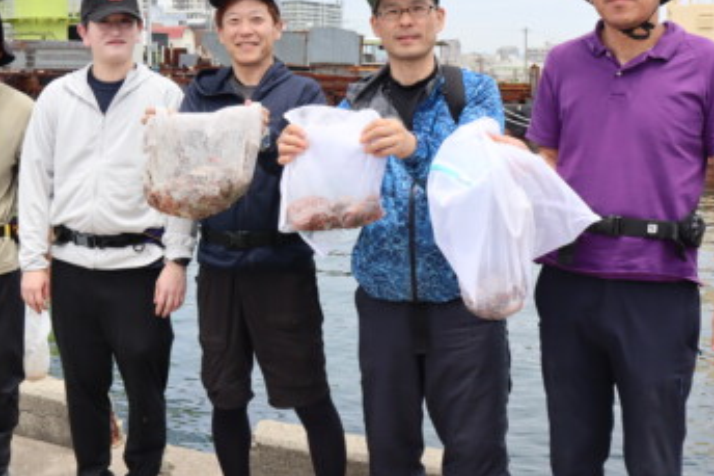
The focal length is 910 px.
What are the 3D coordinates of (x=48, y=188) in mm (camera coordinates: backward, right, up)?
(-3233, -1133, 182)

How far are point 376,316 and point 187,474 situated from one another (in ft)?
4.80

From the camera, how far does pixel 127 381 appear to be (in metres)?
3.27

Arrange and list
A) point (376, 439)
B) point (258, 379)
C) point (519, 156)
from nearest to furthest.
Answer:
point (519, 156) < point (376, 439) < point (258, 379)

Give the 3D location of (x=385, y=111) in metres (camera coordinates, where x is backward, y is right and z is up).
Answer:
(-2.80, 0.08, 0.39)

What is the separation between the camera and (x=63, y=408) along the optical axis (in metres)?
4.02

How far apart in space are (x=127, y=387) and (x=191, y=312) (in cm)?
642

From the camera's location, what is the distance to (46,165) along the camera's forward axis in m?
3.21

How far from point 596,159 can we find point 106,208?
164 cm

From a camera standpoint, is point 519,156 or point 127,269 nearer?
point 519,156

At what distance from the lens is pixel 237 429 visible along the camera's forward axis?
3.20 meters

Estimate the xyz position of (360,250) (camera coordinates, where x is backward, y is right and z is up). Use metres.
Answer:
(-2.83, 0.01, -0.04)

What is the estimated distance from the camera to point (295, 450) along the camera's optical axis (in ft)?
11.6

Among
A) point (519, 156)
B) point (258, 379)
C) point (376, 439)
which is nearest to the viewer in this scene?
point (519, 156)

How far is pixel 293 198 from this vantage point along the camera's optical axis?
262cm

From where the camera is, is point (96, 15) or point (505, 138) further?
point (96, 15)

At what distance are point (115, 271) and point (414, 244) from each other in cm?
112

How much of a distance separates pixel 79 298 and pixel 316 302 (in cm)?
88

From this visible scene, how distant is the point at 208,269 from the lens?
9.87 feet

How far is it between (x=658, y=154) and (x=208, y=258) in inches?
55.7

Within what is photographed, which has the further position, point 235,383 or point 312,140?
point 235,383

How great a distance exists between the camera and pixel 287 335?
2.96 meters

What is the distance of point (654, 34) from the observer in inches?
98.4
